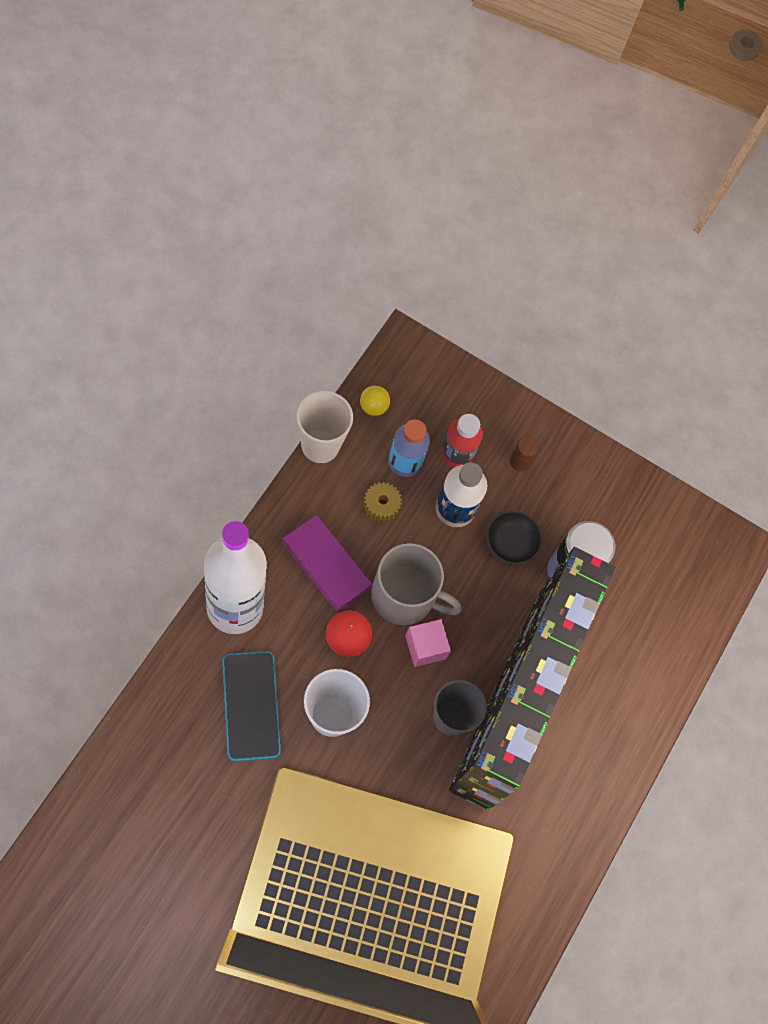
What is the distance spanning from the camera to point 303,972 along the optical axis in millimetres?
1518

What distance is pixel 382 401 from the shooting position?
1877 mm

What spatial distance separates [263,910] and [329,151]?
1.704m

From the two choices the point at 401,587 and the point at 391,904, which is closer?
the point at 391,904

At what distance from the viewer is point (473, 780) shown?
5.302 feet

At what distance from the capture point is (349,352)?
2.640 m

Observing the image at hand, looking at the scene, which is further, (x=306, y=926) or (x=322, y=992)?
(x=306, y=926)

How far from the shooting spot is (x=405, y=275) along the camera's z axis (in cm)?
271.5

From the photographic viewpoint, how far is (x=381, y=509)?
1.842m

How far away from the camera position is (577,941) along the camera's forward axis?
2.295 meters

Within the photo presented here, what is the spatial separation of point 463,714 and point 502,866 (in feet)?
0.663

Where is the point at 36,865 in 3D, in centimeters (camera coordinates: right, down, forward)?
(-43.2, 44.0, 165.0)

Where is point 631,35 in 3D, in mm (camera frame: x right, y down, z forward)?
(555, -1069, 2976)

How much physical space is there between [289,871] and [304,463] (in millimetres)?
560

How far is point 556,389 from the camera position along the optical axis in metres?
2.661

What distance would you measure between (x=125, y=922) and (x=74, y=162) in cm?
166.7

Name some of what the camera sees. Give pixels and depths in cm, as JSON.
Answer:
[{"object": "bottle", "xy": [235, 580], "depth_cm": 158.6}]

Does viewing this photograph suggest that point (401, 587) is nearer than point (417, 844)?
No
